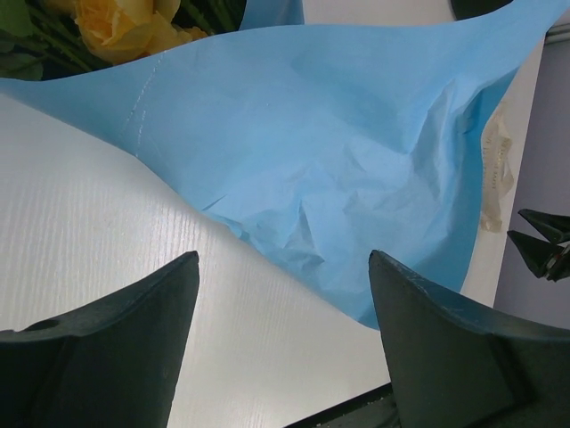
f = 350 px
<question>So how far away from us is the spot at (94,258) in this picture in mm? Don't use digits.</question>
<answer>Two hundred thirty-five millimetres</answer>
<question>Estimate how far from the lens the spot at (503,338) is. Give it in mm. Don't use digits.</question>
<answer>Fifty-seven millimetres</answer>
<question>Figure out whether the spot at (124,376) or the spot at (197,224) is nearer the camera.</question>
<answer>The spot at (124,376)</answer>
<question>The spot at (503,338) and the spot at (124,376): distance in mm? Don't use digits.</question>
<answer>Eighty millimetres</answer>
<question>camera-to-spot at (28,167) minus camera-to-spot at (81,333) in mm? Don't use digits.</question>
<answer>One hundred forty millimetres</answer>
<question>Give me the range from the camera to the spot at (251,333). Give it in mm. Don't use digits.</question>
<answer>Three hundred thirty-three millimetres</answer>
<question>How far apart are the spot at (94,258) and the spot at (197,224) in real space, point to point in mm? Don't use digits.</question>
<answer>Seventy-eight millimetres</answer>
